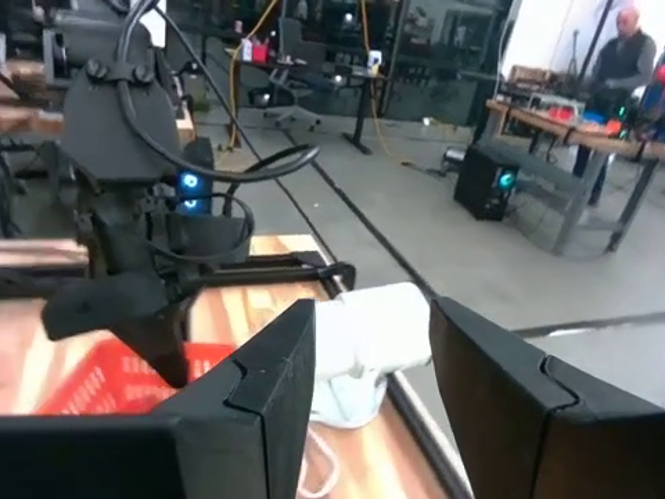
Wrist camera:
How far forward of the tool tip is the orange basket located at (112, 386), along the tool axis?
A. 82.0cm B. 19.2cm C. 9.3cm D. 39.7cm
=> B
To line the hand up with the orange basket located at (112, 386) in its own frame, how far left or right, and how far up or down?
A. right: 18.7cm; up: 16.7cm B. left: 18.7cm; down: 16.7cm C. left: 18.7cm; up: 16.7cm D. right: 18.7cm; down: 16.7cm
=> B
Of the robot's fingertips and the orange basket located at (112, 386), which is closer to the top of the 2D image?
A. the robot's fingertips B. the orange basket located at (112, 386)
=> A
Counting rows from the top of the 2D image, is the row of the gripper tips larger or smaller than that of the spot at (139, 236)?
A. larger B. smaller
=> A
